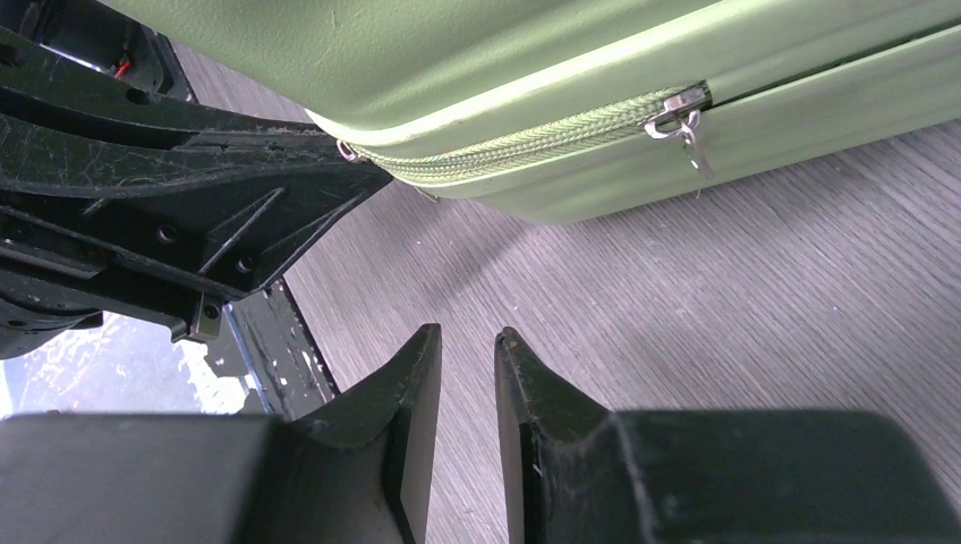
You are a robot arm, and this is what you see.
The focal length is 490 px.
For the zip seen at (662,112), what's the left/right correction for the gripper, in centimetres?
The lateral offset of the zip seen at (662,112) from the gripper fingertips is 4.3 cm right.
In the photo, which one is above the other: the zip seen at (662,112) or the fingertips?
The zip seen at (662,112) appears above the fingertips in the photo.
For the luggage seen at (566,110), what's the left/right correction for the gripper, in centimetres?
The lateral offset of the luggage seen at (566,110) from the gripper fingertips is 2.3 cm right.
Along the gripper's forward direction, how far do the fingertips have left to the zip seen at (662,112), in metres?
Along the gripper's pointing direction, the zip seen at (662,112) lies ahead of the fingertips by 0.011 m.
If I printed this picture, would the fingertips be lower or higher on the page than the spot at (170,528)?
The fingertips are higher in the picture.
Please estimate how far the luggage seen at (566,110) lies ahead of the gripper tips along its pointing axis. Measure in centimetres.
Along the tool axis, the luggage seen at (566,110) sits beyond the tool tip by 1.5 cm.
